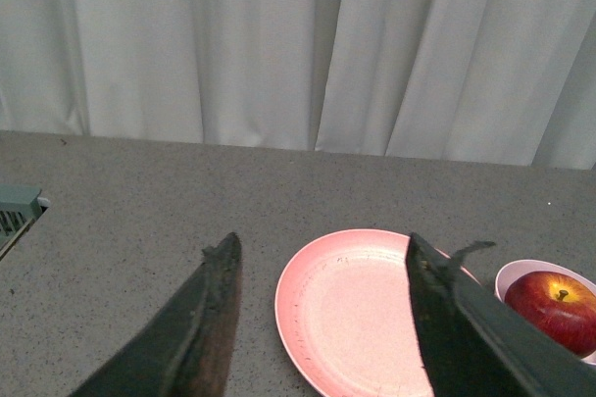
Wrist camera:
* **jaw alignment to the plate at column 351, row 309 (centimetres; positive means right and up):** +6.4, -26.5
* **Image vertical correction to aim the gripper at the apple at column 557, row 309:** down
* **the apple at column 557, row 309 offset left or right of the fingertips (centimetres; positive means right):** +24.2
* **distance from camera to the plate at column 351, row 309 (centimetres):** 41.4
* **forward gap from the gripper tips along the gripper's pointing direction to the apple at column 557, row 309 (centimetres):** 16.6
